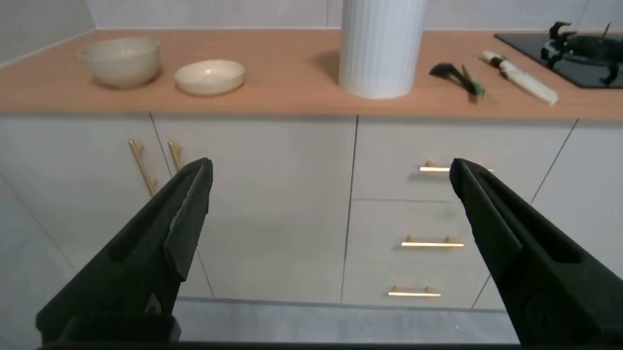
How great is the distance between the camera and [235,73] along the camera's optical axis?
2.086ft

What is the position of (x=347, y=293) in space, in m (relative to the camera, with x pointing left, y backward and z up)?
(-0.101, -0.884, -0.333)

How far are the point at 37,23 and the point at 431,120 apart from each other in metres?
0.979

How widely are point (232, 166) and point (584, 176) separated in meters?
0.698

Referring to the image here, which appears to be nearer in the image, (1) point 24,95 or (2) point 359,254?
(1) point 24,95

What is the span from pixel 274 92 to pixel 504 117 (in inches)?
15.60

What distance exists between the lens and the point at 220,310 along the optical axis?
1032mm

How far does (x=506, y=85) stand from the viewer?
2.012 feet

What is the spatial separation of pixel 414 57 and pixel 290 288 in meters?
0.669

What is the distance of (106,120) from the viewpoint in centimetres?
59.2

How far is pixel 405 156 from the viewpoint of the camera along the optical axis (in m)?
0.604

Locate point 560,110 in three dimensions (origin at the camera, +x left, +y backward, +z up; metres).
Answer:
(-0.422, -0.535, 0.107)

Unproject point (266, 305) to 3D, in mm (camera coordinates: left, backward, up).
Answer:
(143, -1023, -427)

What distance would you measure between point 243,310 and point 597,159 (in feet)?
3.233

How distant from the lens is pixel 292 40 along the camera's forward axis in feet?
2.902

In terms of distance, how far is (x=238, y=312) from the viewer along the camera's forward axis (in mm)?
1019

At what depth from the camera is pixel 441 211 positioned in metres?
0.688

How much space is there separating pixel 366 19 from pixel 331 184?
0.310 m

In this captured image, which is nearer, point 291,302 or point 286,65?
point 286,65

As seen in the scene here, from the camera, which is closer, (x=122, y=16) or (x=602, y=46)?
(x=602, y=46)

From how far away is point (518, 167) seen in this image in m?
0.613
